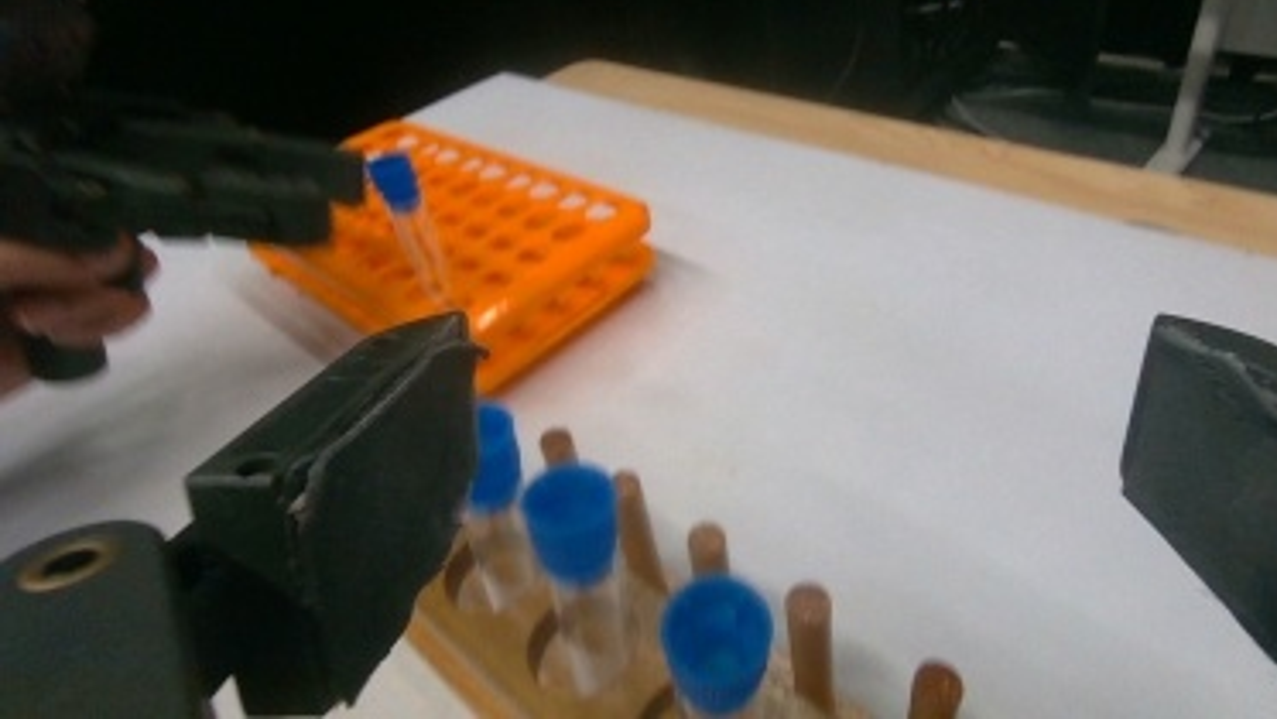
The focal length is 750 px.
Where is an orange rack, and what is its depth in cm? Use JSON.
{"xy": [542, 231], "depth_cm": 36.0}
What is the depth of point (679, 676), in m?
0.105
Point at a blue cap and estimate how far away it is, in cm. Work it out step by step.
Position in the image: (717, 614)
Opposite edges: (662, 645), (768, 645)
Span in the image = 768 - 662 = 106 px
Actual span ≈ 1.5 cm
Depth = focal length × actual span / span in the image = 750 × 1.5 / 106 = 10.6 cm
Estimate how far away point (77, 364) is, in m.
0.305
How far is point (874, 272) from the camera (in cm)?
38.2
